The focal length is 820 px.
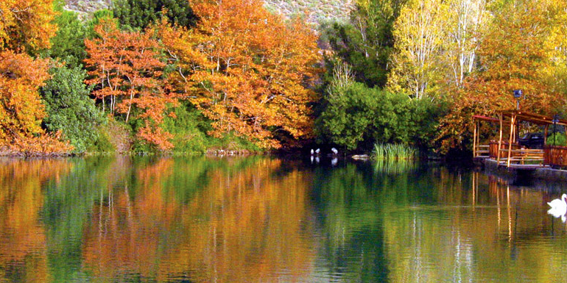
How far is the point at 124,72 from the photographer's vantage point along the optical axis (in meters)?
43.8

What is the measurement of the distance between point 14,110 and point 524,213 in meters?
27.2

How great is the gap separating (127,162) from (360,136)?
536 inches

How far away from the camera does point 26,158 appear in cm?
3860

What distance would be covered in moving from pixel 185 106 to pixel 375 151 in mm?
11167

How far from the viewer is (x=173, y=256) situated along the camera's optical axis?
1334 centimetres

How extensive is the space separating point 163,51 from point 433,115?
15570 mm

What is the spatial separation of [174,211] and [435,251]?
24.0 ft

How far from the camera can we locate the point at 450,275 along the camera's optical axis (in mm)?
12086

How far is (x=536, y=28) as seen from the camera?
39.1 metres

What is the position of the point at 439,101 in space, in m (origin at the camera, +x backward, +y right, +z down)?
(-43.28, 8.34, -2.12)

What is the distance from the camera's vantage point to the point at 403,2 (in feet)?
154

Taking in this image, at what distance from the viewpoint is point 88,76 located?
45093 millimetres

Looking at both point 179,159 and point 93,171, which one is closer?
point 93,171

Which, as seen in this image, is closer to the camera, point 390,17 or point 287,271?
point 287,271

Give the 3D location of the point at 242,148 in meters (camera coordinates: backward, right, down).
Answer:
(-48.06, -2.40, 0.43)

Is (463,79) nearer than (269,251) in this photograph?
No

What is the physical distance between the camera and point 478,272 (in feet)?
40.3

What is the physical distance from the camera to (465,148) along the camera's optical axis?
43693mm

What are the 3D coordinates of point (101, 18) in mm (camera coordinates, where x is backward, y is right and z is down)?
(-45992, -10205, -6932)

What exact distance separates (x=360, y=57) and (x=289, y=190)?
2422 centimetres

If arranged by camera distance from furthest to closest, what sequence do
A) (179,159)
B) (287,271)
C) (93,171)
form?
1. (179,159)
2. (93,171)
3. (287,271)

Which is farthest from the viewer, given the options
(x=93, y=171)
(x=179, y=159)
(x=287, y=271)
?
(x=179, y=159)
